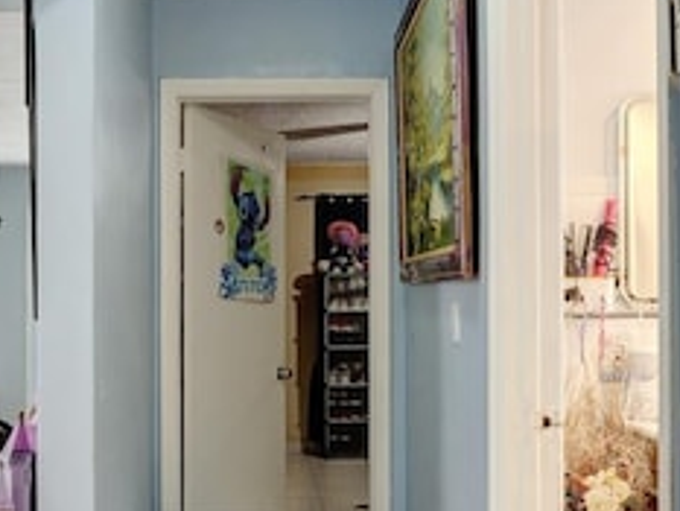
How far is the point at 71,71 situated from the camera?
238cm

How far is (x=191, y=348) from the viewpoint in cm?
358

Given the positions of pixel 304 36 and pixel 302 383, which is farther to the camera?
pixel 302 383

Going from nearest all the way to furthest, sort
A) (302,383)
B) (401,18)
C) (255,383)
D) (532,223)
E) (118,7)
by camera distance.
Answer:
(532,223), (118,7), (401,18), (255,383), (302,383)

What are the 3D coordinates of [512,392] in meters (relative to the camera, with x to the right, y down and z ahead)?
(0.38, 0.32, 2.03)

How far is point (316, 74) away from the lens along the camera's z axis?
3.59 m

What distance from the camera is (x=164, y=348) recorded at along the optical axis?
11.4ft

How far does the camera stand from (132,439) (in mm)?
2907

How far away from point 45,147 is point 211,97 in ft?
4.13

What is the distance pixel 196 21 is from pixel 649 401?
2208 mm

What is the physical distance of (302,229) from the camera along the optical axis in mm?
8002

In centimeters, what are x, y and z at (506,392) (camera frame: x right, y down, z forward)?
(37, 32, 204)

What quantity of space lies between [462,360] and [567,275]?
45 cm

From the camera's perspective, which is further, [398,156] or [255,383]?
[255,383]

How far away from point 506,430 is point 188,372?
1.83 meters

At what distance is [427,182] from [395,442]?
131 centimetres

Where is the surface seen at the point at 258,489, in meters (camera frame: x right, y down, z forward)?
(-0.39, 1.08, 3.98)

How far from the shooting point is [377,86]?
3.60 metres

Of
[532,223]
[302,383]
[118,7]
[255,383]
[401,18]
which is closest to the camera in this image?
[532,223]

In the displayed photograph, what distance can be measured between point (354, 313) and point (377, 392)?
4.08 m

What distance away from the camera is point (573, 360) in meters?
2.60

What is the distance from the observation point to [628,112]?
8.76 ft

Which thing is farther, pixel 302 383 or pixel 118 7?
pixel 302 383
